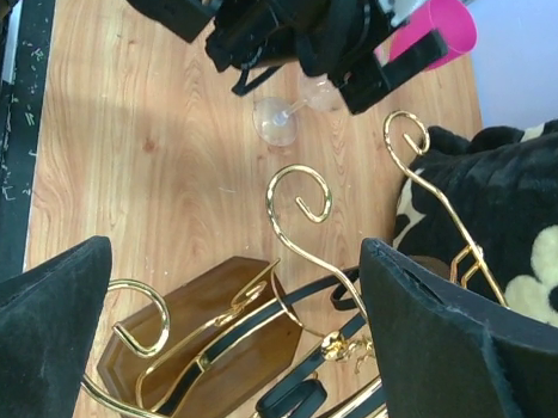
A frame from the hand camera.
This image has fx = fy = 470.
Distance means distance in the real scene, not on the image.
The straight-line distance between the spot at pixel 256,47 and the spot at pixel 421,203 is 0.35 m.
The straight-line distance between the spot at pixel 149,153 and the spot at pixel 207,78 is 0.13 m.
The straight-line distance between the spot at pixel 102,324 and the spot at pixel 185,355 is 0.09 m.
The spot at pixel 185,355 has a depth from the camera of 0.47 m.
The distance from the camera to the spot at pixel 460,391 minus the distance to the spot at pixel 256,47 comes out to -0.22 m.
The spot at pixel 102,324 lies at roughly 0.45 m from the camera.
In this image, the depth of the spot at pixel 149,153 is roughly 0.52 m.
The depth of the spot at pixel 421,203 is 0.59 m.
